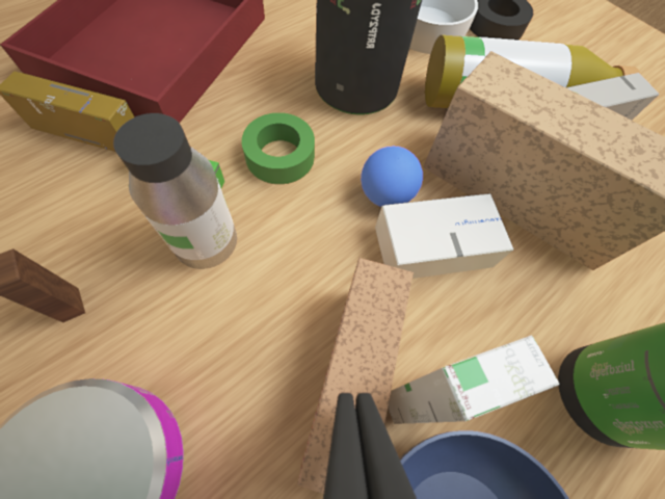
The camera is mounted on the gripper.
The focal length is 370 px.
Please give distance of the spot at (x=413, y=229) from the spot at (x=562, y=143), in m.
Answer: 0.10
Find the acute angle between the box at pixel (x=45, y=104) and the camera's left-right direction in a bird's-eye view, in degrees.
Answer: 16
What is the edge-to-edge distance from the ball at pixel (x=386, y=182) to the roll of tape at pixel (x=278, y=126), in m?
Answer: 0.04
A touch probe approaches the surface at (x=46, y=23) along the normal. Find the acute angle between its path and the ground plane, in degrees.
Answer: 0
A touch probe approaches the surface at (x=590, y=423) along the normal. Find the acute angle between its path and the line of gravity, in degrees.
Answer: 89
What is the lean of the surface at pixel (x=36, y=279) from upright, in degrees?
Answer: 0
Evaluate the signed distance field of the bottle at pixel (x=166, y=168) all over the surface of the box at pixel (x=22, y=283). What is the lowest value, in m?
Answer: 0.06
